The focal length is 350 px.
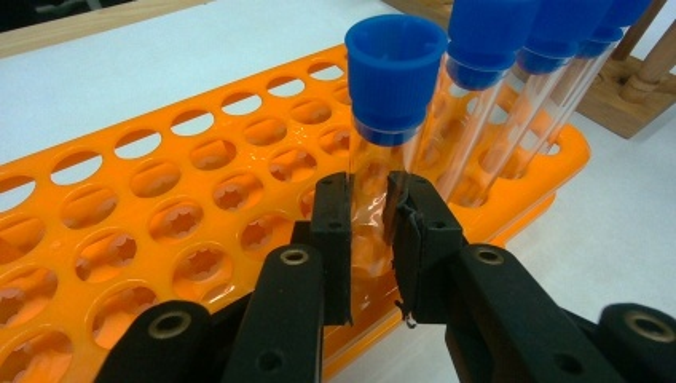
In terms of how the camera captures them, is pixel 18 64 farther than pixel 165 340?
Yes

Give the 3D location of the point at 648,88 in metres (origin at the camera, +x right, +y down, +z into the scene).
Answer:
(0.184, -0.062, 0.204)

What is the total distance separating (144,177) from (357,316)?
95mm

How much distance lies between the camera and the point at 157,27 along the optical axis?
29.2 centimetres

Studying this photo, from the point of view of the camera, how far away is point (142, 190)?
125 millimetres

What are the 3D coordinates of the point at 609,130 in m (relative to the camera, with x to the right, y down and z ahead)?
(0.172, -0.039, 0.216)

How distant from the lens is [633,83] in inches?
8.13

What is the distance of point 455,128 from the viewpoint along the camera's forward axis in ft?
0.266

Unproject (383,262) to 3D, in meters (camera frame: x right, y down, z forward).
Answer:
(0.012, 0.018, 0.089)

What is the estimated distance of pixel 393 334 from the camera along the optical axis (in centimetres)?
14.0

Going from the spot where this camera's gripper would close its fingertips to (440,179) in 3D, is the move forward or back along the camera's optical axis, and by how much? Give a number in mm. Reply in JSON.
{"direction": "back", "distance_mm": 27}

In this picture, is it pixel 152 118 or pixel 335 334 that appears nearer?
pixel 335 334

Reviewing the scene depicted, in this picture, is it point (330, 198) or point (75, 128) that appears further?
point (75, 128)

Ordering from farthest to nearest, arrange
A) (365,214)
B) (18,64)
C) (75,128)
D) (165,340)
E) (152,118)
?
(18,64), (75,128), (152,118), (365,214), (165,340)

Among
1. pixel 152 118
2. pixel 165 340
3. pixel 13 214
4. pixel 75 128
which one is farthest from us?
pixel 75 128

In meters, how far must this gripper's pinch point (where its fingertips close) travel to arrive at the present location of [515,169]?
0.060

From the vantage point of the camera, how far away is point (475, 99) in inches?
2.80

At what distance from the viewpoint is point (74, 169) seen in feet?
0.633

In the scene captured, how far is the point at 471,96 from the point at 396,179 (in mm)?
23

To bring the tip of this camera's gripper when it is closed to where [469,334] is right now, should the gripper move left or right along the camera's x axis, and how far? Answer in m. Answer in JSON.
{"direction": "right", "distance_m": 0.017}

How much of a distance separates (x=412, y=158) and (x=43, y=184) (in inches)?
5.25

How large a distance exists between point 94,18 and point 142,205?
13.24 inches

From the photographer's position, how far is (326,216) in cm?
7.9

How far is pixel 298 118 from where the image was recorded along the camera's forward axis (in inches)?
5.97

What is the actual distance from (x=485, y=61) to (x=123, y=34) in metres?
0.320

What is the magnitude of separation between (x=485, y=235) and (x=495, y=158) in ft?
0.086

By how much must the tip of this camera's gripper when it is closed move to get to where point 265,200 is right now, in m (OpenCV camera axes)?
(-0.035, -0.005, 0.007)
